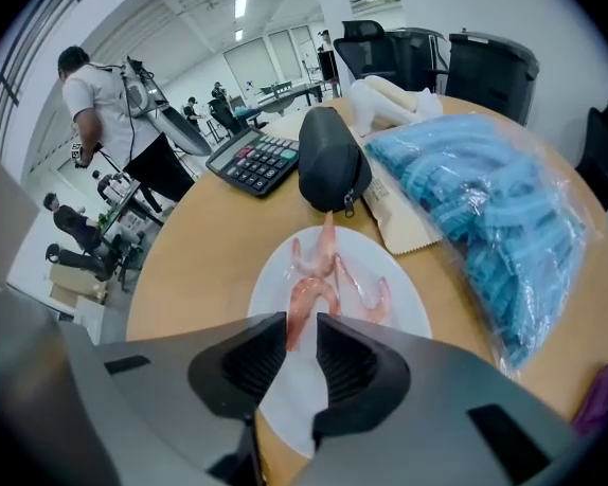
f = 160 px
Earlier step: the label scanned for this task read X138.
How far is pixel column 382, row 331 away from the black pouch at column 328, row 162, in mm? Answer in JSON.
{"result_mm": 113}
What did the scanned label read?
The scanned label read X138.
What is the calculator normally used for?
It is used for doing arithmetic with numbers.
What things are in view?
Plate, pinkish object, calculator, black case, bag of blue items, table, chairs, people
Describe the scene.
A gripper reaches over a round wooden table toward a white plate holding a pinkish, branching soft object. A calculator, a black zippered case and a clear plastic bag of blue items are also on the table. Behind it is a bright room with several people, desks and black chairs.
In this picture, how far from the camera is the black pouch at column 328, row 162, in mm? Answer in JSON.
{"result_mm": 105}
